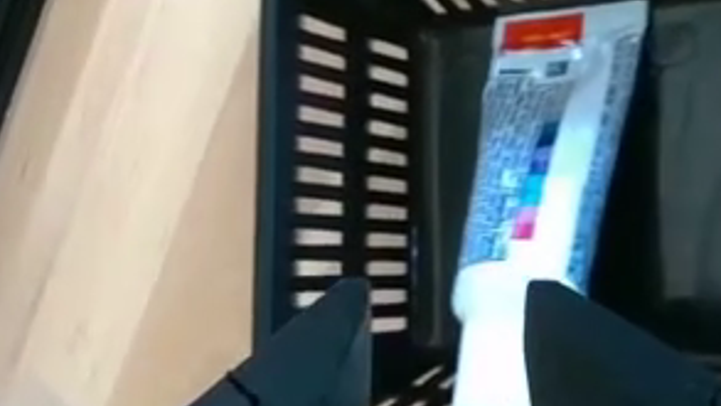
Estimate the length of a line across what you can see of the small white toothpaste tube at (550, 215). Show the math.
Physical size ≈ 2.5 cm
Opposite edges: (471, 197), (595, 226)
Size in the image = √((595 − 471)² + (226 − 197)²) = 127 px
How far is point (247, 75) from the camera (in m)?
0.244
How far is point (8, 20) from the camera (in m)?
0.291
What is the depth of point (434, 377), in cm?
18.6
